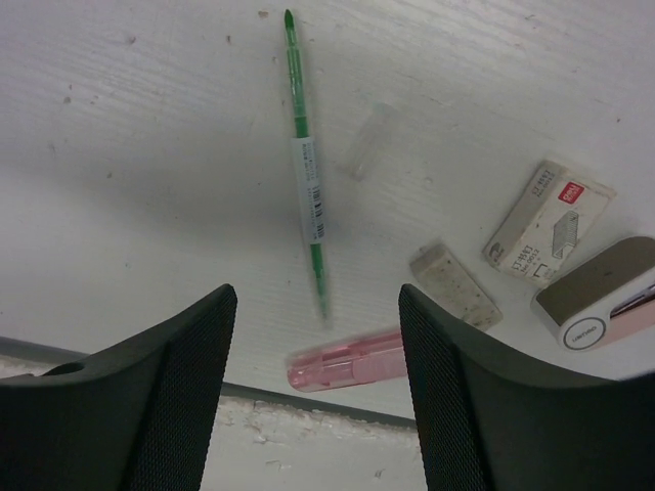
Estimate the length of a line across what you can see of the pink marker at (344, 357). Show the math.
Actual span ≈ 2.6 cm
Edges: (341, 341), (350, 386)
Apparent span = √((350 − 341)² + (386 − 341)²) = 46 px
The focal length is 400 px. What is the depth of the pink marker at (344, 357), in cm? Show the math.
Depth = focal length × actual span / apparent span = 400 × 2.6 / 46 = 22.6 cm
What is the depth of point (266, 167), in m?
0.173
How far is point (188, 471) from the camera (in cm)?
10.1
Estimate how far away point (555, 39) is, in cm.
15.6
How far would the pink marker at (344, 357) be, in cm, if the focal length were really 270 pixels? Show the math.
Depth = focal length × actual span / apparent span = 270 × 2.6 / 46 = 15.3 cm
